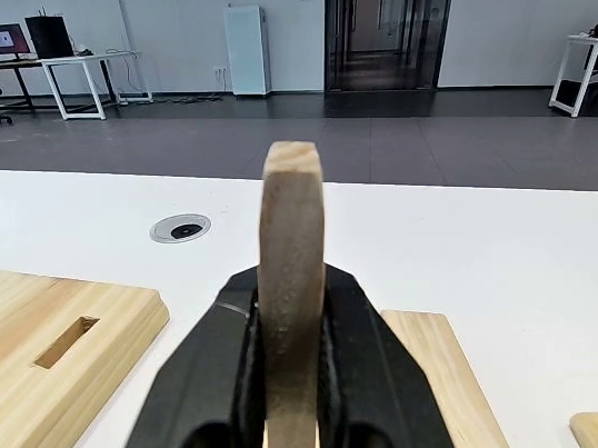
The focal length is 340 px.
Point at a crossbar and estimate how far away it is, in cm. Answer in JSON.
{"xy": [291, 199], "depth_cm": 6.3}
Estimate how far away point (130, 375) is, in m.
0.184
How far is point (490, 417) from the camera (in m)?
0.143
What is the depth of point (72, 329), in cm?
18.7
